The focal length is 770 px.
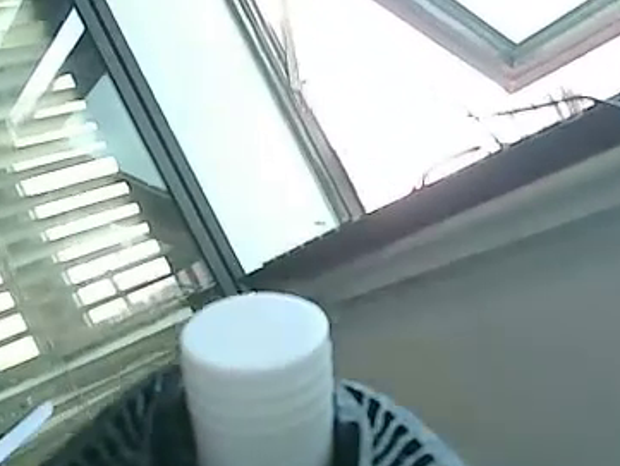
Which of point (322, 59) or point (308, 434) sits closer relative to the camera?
point (308, 434)

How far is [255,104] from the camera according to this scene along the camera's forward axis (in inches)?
31.31

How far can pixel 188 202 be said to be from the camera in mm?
757

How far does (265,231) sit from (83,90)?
0.733 feet

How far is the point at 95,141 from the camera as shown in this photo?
757 mm

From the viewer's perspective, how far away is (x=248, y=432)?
0.109 m

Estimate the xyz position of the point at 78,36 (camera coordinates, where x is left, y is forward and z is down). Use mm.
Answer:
(219, 736, -185)

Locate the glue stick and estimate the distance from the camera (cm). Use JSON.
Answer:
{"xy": [255, 361], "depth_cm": 10.6}

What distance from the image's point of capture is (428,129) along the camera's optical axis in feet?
2.709

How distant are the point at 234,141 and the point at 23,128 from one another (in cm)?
19.9

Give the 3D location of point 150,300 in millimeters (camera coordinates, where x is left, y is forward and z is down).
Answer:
(156, 756, 66)

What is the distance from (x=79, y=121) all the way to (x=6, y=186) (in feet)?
0.314

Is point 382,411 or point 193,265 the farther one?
point 193,265

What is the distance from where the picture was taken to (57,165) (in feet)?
2.417

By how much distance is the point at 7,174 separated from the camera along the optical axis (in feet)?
2.345

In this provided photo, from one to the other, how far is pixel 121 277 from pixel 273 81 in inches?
10.02

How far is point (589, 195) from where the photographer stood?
0.475 metres

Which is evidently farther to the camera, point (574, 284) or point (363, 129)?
point (363, 129)
